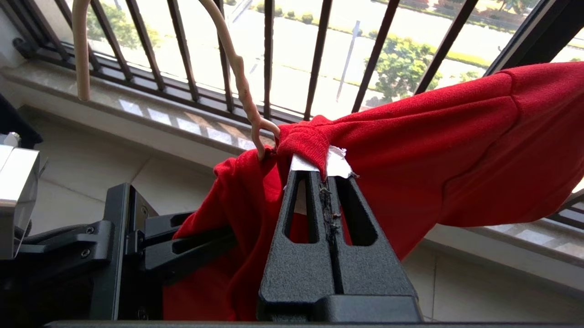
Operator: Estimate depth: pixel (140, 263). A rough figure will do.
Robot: 18 cm.
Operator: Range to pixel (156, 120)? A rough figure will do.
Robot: 108 cm.
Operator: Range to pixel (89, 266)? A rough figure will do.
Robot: 17 cm.
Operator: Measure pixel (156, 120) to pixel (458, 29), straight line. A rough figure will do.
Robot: 98 cm.
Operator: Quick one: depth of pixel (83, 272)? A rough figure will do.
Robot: 17 cm.
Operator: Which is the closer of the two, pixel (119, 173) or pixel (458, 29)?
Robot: Pixel (458, 29).
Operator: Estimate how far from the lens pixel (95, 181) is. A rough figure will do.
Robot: 119 cm.
